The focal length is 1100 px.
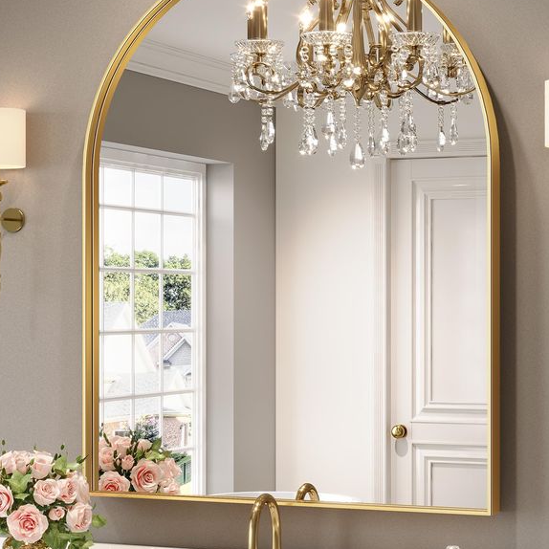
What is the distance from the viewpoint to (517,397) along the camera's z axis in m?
2.37

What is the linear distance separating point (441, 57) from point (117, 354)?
1.04 m

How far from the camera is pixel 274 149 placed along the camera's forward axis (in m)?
2.53

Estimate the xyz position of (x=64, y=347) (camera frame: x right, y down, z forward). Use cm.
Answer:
(-52, 18, 274)

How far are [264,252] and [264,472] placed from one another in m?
0.51

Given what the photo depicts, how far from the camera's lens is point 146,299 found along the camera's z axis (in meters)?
2.65

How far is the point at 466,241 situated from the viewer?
239 centimetres

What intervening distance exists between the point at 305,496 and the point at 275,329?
389 mm

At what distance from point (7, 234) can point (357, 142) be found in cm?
96

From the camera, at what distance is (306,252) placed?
98.6 inches

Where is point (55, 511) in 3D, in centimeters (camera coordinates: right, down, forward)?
(-47, 51, 237)

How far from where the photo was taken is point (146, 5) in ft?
8.82

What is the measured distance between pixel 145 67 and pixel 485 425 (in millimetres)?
1171

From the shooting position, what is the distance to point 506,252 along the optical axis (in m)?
2.39

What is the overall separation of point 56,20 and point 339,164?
0.85 m

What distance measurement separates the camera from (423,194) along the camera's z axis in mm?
2414

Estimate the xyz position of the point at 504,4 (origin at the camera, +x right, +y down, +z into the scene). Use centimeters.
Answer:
(50, -59, 240)

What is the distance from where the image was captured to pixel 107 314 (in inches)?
105
